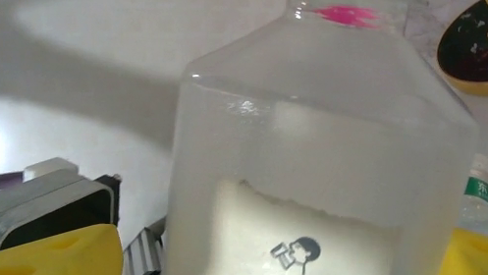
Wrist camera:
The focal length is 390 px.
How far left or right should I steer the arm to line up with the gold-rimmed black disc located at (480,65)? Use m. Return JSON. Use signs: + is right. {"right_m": 0.222}
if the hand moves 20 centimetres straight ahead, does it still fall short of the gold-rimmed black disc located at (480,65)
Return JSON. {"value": true}
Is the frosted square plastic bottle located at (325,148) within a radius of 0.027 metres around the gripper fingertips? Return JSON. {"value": false}
